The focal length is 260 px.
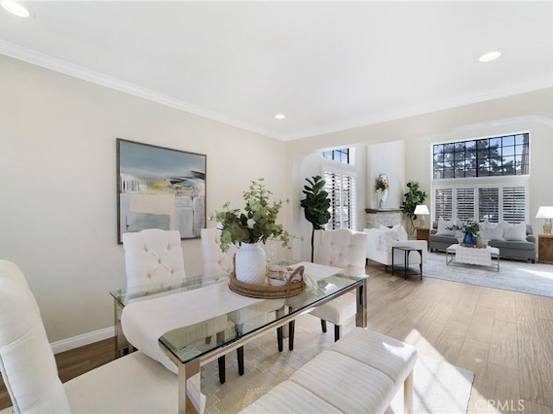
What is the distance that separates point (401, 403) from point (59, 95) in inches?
143

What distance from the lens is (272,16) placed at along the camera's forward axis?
163 cm

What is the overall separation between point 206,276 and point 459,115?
316cm

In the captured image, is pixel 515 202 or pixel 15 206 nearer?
pixel 15 206

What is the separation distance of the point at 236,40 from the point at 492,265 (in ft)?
22.6

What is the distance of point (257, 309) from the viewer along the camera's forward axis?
1.49 m

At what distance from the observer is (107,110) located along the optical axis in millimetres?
2423

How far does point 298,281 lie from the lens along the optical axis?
1804mm

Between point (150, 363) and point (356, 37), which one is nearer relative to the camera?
point (150, 363)

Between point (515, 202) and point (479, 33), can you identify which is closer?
point (479, 33)

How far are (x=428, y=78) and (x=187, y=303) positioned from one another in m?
2.82

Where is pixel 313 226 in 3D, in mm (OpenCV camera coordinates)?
(655, 359, 4678)

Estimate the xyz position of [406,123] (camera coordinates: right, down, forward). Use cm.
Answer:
(160, -103, 329)

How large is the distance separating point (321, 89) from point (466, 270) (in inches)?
205

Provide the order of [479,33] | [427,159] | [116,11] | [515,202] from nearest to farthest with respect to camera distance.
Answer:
[116,11], [479,33], [515,202], [427,159]

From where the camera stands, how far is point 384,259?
5.41 m

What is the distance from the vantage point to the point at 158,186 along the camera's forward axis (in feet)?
9.08

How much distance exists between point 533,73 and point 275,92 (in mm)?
2318

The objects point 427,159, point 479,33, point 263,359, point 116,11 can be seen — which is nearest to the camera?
point 116,11

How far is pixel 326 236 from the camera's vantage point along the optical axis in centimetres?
299

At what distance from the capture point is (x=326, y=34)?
1829mm

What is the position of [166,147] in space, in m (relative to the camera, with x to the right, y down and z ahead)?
(-1.25, -0.68, 2.87)

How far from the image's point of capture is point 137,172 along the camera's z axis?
2.60m
